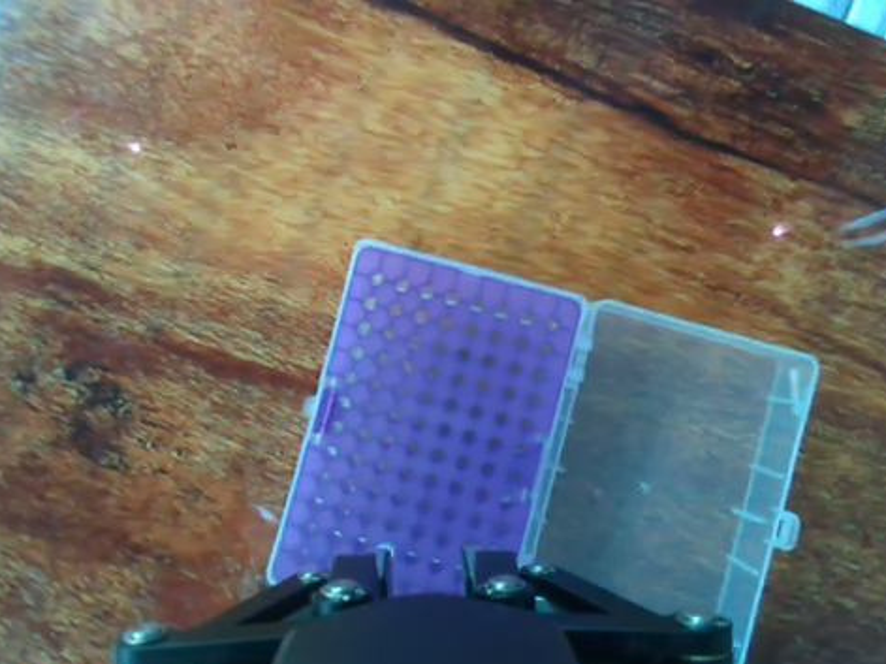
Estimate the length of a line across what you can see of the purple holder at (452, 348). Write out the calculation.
True span ≈ 8.1 cm
Edges: (314, 407), (545, 470)
Span in pixels = sqrt((545 - 314)^2 + (470 - 407)^2) = 239 px
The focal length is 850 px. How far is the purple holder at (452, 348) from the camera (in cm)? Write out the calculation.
Distance from the camera = focal length * true span / span in pixels = 850 * 8.1 / 239 = 28.8 cm
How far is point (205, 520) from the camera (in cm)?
33.7
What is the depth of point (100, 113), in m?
0.343
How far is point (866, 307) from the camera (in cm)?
33.2
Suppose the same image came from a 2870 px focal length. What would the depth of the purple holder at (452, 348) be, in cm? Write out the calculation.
Distance from the camera = focal length * true span / span in pixels = 2870 * 8.1 / 239 = 97.3 cm
